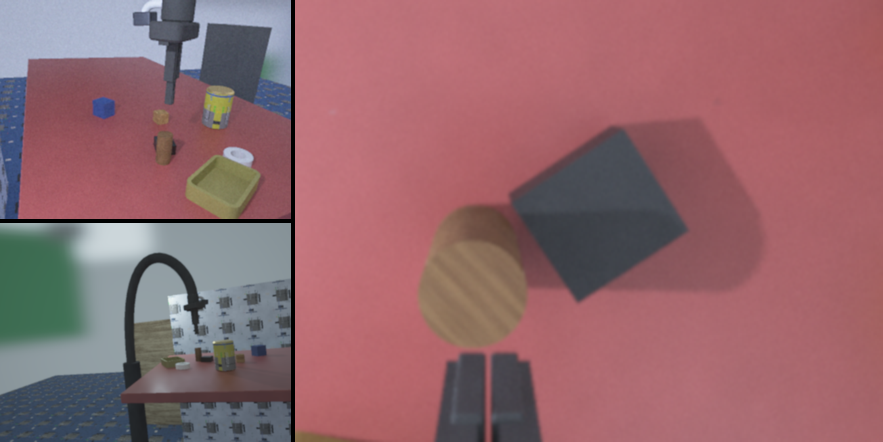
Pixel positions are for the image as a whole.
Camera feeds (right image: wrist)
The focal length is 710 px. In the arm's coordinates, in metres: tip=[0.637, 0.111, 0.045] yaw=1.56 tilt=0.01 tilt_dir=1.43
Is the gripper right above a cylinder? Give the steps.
Cylinder: at (473, 279)
Going straight down, the gripper lands at: (486, 294)
Error right in the image ≈ -0.003 m
Error up in the image ≈ 0.004 m
Image right, in the arm's axes = (cos(yaw), sin(yaw)) = (cos(1.56), sin(1.56)) = (0.011, 1.000)
Image up, in the arm's axes = (-sin(yaw), cos(yaw)) = (-1.000, 0.011)
Move = error right * image right + error up * image up = -0.003 * (0.011, 1.000) + 0.004 * (-1.000, 0.011) = (-0.004, -0.003) m
Goal = tip + move = (0.637, 0.111) + (-0.004, -0.003) = (0.633, 0.108) m
Distance to move = sqrt((-0.004)^2 + (-0.003)^2) = 0.005 m
Lined up (within 0.02 m)? 0.005 < 0.02, so yes
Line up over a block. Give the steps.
Block: at (597, 213)
Going straight down, the gripper lands at: (486, 294)
Error right in the image ≈ 0.040 m
Error up in the image ≈ 0.016 m
Image right, in the arm's axes = (cos(yaw), sin(yaw)) = (cos(1.56), sin(1.56)) = (0.011, 1.000)
Image up, in the arm's axes = (-sin(yaw), cos(yaw)) = (-1.000, 0.011)
Move = error right * image right + error up * image up = 0.040 * (0.011, 1.000) + 0.016 * (-1.000, 0.011) = (-0.016, 0.040) m
Goal = tip + move = (0.637, 0.111) + (-0.016, 0.040) = (0.621, 0.151) m
Distance to move = sqrt((-0.016)^2 + 0.040^2) = 0.043 m
Lined up before the move (within 0.02 m)? 0.043 >= 0.02, so no
